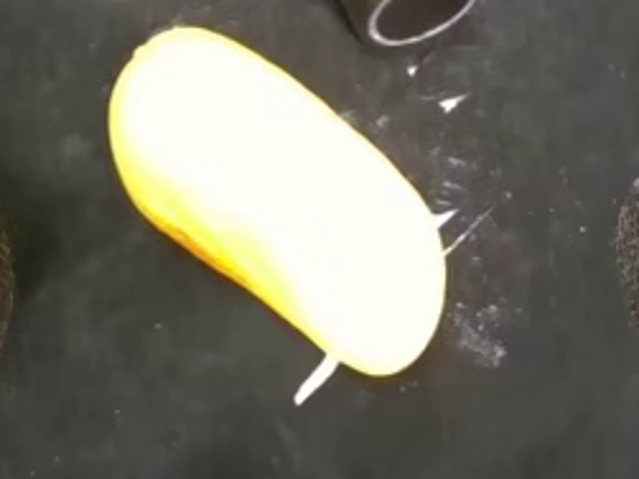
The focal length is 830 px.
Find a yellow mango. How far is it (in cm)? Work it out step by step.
Location: (253, 177)
Opposite edges: (119, 74), (439, 310)
Size in the image = √((439 − 119)² + (310 − 74)²) = 398 px
Physical size ≈ 11.5 cm
Depth = focal length × physical size ÷ size in the image = 830 × 11.5 ÷ 398 = 24.0 cm
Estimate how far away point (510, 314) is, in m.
0.288
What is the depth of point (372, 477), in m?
0.260
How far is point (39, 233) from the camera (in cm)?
25.1
